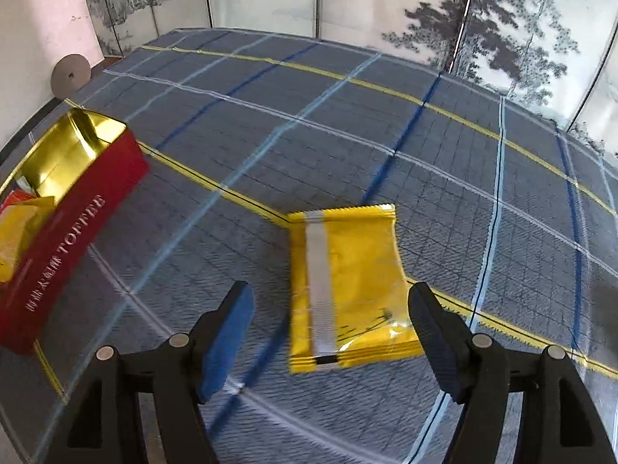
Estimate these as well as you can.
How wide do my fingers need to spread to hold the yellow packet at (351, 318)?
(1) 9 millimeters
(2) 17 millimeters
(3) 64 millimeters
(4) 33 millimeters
(3)
